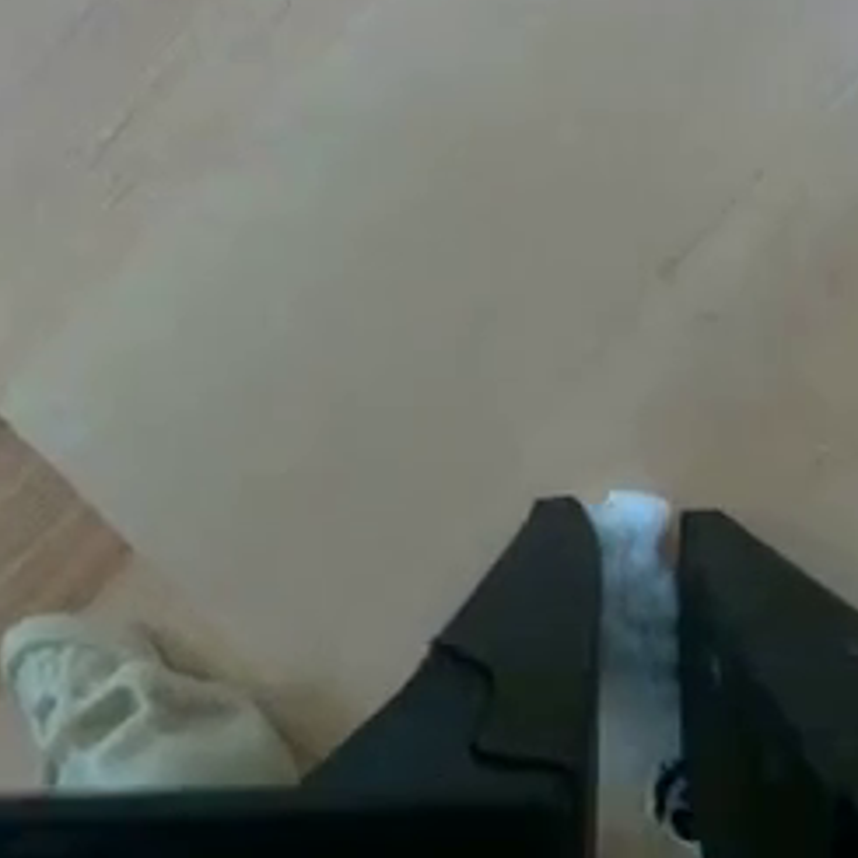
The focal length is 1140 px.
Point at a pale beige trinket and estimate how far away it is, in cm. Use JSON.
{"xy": [124, 709], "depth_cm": 11.2}
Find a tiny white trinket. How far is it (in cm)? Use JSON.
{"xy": [628, 537], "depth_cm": 9.8}
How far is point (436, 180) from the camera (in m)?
0.117
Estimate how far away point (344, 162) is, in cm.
11.8
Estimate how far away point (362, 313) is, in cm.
11.8
